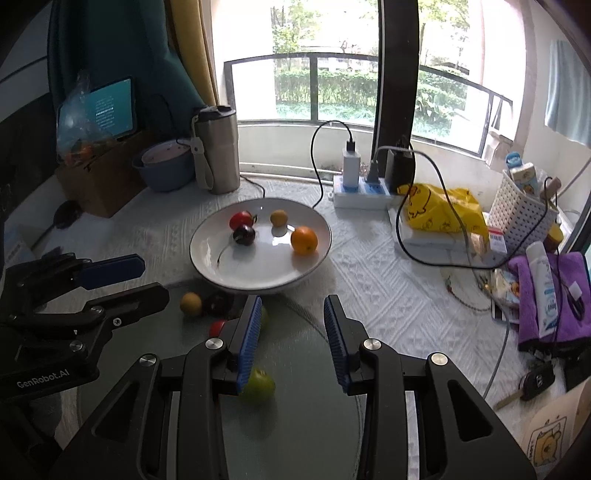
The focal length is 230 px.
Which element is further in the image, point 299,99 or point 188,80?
point 299,99

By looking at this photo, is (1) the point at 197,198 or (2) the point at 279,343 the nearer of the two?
(2) the point at 279,343

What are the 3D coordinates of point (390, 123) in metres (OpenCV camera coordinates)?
(0.184, -0.221, 0.359)

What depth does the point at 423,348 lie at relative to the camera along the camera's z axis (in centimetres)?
18.2

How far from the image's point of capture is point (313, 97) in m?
1.568

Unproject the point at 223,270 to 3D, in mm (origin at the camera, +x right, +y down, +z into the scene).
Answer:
(-84, 36, 266)

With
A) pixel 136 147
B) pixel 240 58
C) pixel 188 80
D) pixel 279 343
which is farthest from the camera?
pixel 240 58

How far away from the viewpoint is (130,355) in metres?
0.178

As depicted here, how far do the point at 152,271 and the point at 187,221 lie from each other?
11.5 cm

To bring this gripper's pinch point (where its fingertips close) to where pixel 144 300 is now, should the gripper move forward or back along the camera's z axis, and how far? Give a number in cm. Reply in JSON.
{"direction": "back", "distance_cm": 2.1}

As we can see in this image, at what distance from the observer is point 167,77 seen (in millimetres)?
288

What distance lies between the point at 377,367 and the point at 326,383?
0.132 metres

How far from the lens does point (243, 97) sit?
1691 mm

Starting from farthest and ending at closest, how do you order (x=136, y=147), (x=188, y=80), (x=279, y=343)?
1. (x=136, y=147)
2. (x=188, y=80)
3. (x=279, y=343)

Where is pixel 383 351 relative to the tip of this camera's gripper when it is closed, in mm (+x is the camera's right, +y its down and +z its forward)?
(32, 4, -58)

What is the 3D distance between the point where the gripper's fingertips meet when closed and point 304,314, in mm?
103

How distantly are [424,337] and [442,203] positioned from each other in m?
0.172

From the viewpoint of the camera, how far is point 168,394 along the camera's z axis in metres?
0.061

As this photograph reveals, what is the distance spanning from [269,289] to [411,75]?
1.390ft

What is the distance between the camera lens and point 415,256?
27.5cm

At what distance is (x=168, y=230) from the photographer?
1.117 feet

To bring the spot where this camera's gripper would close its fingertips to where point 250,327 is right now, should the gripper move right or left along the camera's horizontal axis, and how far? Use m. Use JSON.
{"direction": "left", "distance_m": 0.019}

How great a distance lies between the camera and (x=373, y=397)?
0.172 feet

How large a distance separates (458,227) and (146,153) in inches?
23.89

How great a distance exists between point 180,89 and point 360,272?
0.433 metres

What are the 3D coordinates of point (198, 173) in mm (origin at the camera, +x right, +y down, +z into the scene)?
(-168, -122, 372)
